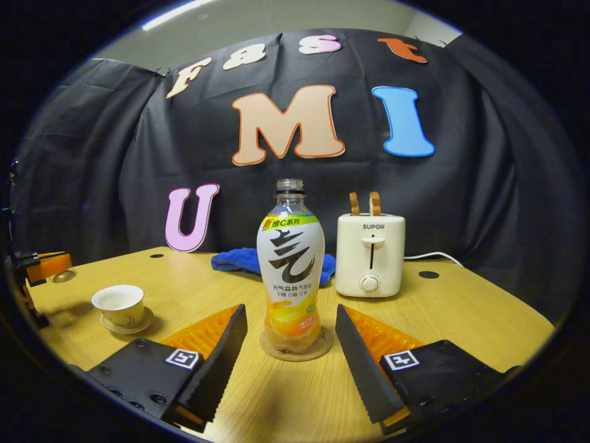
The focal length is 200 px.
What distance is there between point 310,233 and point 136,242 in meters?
1.063

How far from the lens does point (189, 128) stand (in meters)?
0.782

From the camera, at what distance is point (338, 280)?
361 mm

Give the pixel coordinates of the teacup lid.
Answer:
(64, 275)

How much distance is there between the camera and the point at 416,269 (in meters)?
0.467

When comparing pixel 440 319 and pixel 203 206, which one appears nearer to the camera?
pixel 440 319

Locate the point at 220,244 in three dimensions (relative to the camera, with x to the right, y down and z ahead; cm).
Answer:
(-32.1, 11.2, 80.9)

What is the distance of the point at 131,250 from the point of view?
77.7cm

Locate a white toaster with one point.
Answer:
(370, 255)

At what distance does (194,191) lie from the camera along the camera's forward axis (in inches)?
31.72

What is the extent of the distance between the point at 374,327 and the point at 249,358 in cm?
16.8

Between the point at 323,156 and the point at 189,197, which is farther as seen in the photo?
the point at 189,197

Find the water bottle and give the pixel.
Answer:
(290, 271)

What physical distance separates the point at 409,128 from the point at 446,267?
1.805 ft

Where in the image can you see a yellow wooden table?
(456,320)

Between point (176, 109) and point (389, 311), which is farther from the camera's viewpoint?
point (176, 109)

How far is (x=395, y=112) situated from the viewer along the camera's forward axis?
559 millimetres

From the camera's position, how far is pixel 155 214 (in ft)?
2.795

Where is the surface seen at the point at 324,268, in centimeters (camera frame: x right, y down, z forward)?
(7.7, 13.7, 49.1)

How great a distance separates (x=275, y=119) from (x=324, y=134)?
0.643ft

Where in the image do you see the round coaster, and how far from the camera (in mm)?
(296,347), 182 mm

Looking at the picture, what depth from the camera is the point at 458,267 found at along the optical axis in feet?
1.378
